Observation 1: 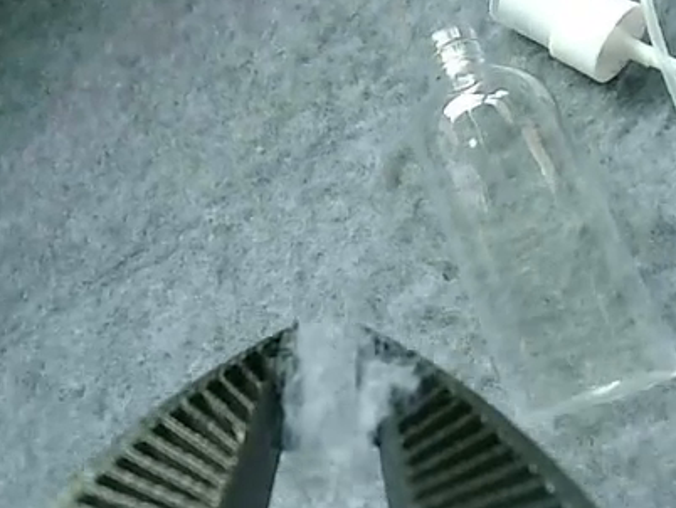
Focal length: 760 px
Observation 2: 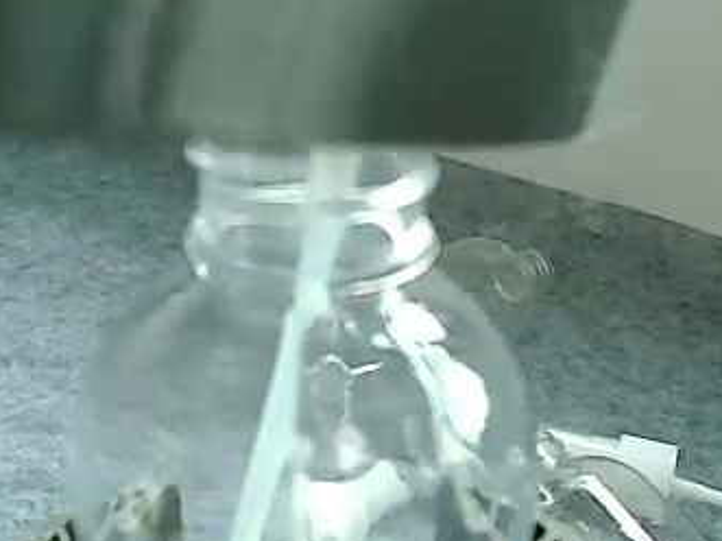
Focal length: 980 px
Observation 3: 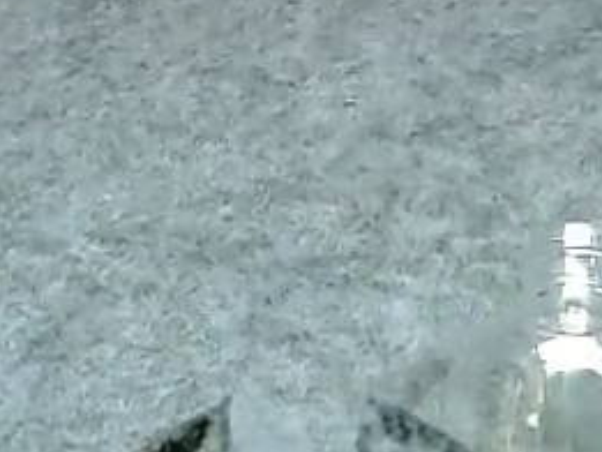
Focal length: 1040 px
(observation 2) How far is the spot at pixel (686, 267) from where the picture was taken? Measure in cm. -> 43.0 cm
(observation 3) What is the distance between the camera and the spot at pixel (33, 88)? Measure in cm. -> 24.5 cm
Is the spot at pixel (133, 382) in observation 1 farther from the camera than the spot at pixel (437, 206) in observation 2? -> No
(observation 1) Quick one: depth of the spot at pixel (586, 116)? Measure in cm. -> 21.2 cm
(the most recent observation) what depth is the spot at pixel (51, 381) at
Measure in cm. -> 20.0 cm
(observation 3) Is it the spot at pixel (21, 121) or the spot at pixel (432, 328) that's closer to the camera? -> The spot at pixel (432, 328)
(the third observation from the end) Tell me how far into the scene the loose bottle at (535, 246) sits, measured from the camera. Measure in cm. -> 21.4 cm
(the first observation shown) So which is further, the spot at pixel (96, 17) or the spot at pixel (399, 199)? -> The spot at pixel (96, 17)
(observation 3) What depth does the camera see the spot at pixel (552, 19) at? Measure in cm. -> 24.0 cm
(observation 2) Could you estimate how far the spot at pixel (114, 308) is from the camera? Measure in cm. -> 36.3 cm
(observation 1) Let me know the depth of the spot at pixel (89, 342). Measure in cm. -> 28.7 cm
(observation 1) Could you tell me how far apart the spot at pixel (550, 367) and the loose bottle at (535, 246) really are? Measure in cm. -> 3.3 cm
